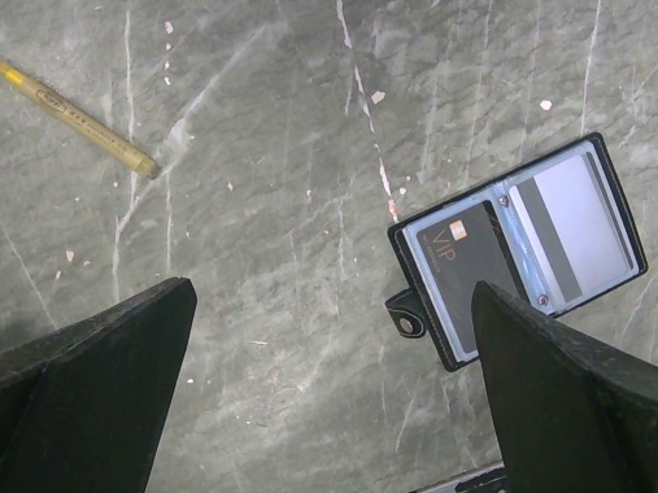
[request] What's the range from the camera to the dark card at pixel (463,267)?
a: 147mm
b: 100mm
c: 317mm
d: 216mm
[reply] c
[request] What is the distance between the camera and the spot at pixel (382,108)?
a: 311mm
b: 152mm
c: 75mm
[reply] a
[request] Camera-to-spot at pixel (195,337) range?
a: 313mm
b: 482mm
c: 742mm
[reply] a
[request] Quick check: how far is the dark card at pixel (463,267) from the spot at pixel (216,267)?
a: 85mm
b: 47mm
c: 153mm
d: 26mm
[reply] c
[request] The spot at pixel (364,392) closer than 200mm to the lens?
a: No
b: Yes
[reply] a
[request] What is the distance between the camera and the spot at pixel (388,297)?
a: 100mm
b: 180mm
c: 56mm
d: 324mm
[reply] d
